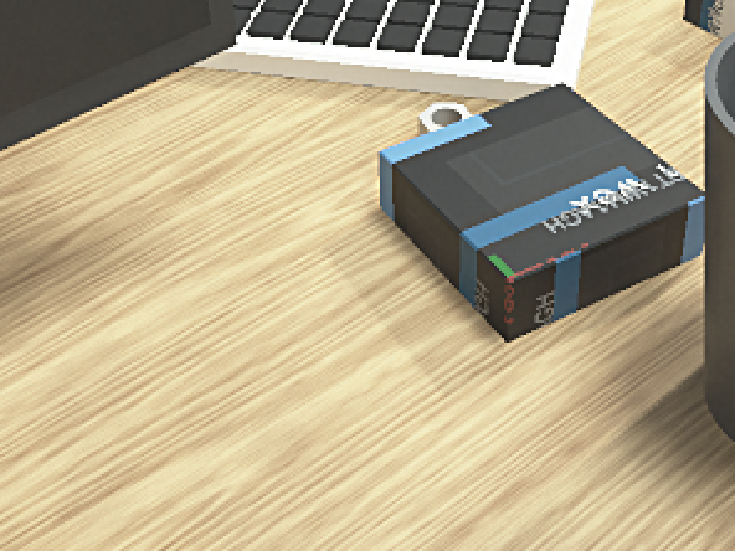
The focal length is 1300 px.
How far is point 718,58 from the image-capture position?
346 millimetres

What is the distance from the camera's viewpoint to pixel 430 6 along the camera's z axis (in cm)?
55.6

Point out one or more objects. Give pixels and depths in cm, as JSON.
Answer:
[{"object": "box", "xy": [540, 209], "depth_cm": 43.5}]

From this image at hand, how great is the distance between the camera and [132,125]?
528 millimetres

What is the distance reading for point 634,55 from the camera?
0.551 m

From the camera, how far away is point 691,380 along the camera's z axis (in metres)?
0.415

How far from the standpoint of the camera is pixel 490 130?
1.540 ft
